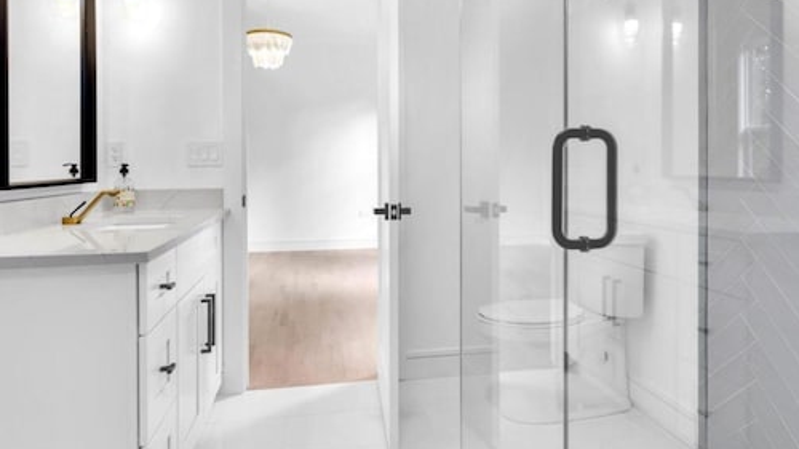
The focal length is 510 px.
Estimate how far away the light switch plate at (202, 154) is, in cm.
246.5
